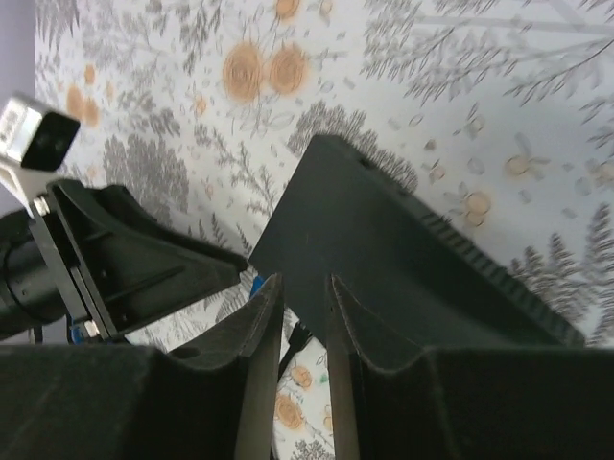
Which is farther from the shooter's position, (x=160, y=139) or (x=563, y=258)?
(x=160, y=139)

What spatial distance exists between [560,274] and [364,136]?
4.64 inches

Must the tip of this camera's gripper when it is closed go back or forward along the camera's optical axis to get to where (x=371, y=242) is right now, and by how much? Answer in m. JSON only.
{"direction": "forward", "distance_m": 0.042}

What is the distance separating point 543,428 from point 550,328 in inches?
5.93

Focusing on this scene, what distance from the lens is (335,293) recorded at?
11.8 cm

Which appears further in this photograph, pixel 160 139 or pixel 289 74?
pixel 160 139

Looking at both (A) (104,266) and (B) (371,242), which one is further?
(A) (104,266)

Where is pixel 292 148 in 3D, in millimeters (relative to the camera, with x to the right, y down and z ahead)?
(-10, -56, 244)

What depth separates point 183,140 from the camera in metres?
0.31

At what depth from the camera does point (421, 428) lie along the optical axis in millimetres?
37

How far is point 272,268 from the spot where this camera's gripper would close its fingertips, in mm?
90

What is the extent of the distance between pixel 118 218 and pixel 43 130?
0.07 meters

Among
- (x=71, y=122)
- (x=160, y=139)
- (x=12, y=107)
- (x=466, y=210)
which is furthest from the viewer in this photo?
(x=160, y=139)

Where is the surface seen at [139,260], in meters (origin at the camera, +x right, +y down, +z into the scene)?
(-0.105, 0.016, 0.235)

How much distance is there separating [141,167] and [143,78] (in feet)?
0.27

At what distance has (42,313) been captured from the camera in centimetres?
24.2

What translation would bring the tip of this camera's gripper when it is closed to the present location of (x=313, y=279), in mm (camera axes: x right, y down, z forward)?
(5, 7, 71)

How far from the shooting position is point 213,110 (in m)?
0.28

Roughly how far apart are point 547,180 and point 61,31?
495 mm

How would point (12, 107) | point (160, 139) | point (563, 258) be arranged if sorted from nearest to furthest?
point (563, 258)
point (12, 107)
point (160, 139)

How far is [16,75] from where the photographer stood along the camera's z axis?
49.3 cm

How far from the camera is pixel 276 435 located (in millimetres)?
305

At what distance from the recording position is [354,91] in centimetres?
21.0

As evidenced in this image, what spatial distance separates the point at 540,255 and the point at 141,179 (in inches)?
13.22

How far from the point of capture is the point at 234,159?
278 mm

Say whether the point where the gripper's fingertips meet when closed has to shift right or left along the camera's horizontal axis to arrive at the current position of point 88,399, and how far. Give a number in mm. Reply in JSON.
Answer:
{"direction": "left", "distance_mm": 17}

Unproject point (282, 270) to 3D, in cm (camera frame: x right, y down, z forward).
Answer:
(-1.5, 2.3, 23.3)
